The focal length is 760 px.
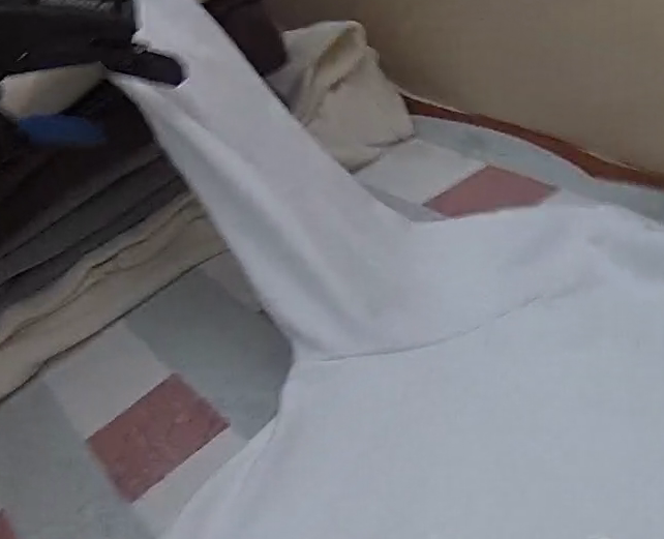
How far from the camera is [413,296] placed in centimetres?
42.9

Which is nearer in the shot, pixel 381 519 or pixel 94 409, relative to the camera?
pixel 381 519

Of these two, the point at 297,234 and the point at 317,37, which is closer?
the point at 297,234

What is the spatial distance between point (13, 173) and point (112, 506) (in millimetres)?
224

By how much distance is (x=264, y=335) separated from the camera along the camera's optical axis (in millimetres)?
469

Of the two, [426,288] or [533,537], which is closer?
[533,537]

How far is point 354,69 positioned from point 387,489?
15.02 inches

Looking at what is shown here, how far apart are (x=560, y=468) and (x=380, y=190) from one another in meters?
0.296

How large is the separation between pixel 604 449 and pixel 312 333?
17.6 centimetres

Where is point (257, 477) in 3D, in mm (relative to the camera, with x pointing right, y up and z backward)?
(-39, -100, -368)

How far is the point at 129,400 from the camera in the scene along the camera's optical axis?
46.1cm

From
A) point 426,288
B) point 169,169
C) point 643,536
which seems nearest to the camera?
point 643,536

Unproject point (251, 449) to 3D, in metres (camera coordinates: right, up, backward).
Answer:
(-0.043, -0.090, -0.385)

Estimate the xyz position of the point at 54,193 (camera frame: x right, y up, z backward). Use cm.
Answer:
(-19.4, 5.6, -50.8)

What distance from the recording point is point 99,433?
1.463 ft

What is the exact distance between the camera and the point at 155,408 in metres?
0.448

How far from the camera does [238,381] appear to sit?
17.45 inches

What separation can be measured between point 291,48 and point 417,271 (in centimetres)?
27.1

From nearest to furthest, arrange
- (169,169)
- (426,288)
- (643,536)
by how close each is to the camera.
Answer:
(643,536) → (426,288) → (169,169)

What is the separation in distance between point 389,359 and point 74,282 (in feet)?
0.836

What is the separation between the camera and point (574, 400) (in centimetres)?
34.0

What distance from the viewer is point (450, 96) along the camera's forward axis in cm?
63.3

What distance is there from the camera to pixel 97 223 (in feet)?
1.764
